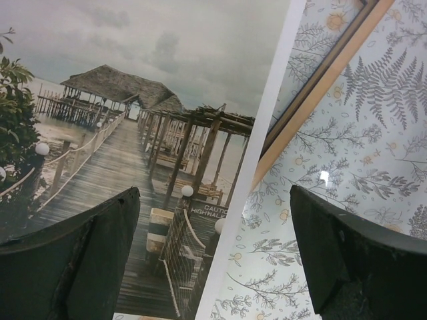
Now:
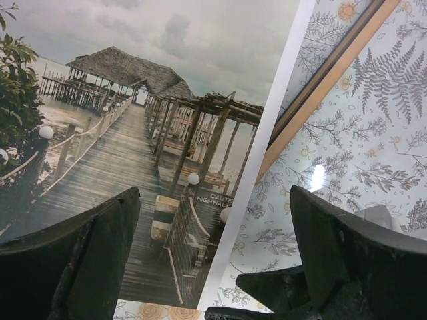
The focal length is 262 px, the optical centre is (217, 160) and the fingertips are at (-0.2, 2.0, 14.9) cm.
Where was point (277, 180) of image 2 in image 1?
[272, 189]
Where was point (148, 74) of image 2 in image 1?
[140, 90]
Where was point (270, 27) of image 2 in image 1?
[258, 39]
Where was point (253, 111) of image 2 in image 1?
[244, 122]
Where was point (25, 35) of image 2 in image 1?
[21, 57]
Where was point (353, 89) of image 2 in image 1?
[345, 96]
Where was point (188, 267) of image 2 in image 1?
[184, 279]
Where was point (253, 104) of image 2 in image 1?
[244, 115]
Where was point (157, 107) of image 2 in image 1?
[149, 121]
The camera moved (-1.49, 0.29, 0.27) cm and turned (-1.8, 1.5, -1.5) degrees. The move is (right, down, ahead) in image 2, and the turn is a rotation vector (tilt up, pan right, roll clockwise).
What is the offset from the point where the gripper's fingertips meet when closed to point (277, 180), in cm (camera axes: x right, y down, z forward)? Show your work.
In image 1: (272, 189)
Lens distortion: small
With the camera's turn undone = (272, 189) rotated by (1.8, -1.5, 1.5) degrees = (264, 182)
Shift in x = 264 - 277 = -13 px
Pixels from centre = 264 - 217 = 47 px
Depth = (focal length * move right - pixels from centre * move ahead) / shift = (262 * (-1.49) - 47 * 0.27) / (-13) = (-390.38 - 12.69) / (-13) = -403.07 / (-13) = 31.0 cm
Right of the camera = (x - centre x) * depth / focal length = (277 - 217) * 31.0 / 262 = 7.1 cm
Down from the camera = (y - centre y) * depth / focal length = (180 - 160) * 31.0 / 262 = 2.4 cm
From the fingertips = (right, down, depth) - fingertips = (7.1, 2.4, 31.0) - (-0.2, 2.0, 14.9) = (7.3, 0.4, 16.1) cm
Between the fingers? no
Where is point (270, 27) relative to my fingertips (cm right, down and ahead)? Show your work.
In image 1: (258, 39)
Lens distortion: small
With the camera's turn undone = (258, 39) rotated by (1.8, -1.5, 1.5) degrees = (255, 30)
Shift in x = 255 - 270 = -15 px
Pixels from centre = 255 - 217 = 38 px
Depth = (focal length * move right - pixels from centre * move ahead) / shift = (262 * (-1.49) - 38 * 0.27) / (-15) = (-390.38 - 10.26) / (-15) = -400.64 / (-15) = 26.7 cm
Right of the camera ≈ 5.5 cm
Down from the camera ≈ -13.7 cm
From the fingertips = (right, down, depth) - fingertips = (5.5, -13.7, 26.7) - (-0.2, 2.0, 14.9) = (5.7, -15.7, 11.8) cm
Between the fingers? no
